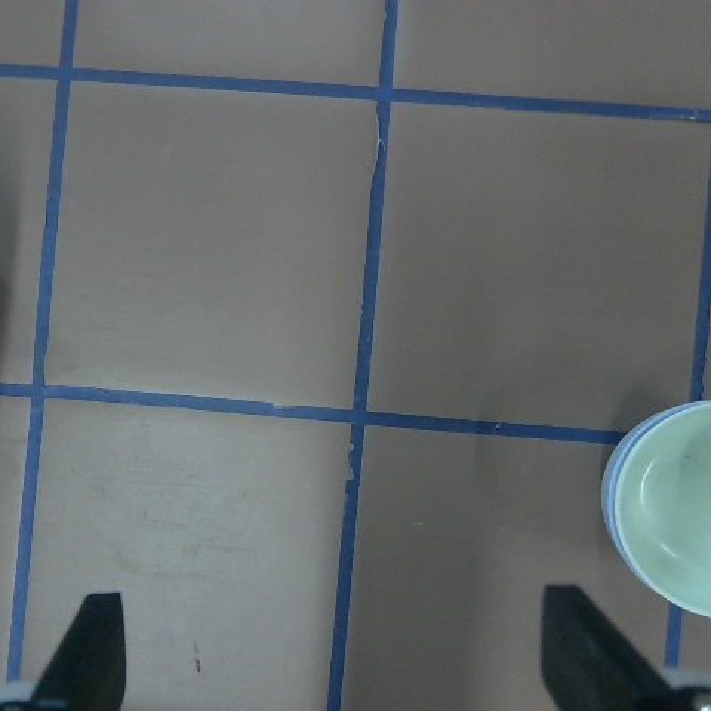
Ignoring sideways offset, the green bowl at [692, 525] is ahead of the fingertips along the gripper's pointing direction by 31.7 centimeters.
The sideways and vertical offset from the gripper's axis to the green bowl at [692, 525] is 28.0 centimeters right and 9.6 centimeters down.
